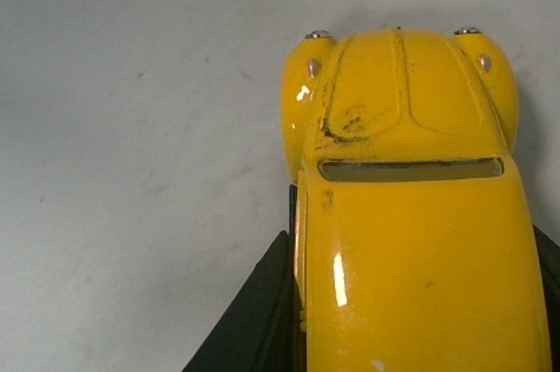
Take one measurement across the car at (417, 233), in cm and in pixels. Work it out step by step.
Real size: about 3.7 cm
Edge pixels: (294, 240), (532, 228)
Apparent size = sqrt((532 - 294)^2 + (240 - 228)^2) = 238 px
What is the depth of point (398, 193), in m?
0.084
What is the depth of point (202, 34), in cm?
13.2
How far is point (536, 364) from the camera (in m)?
0.073
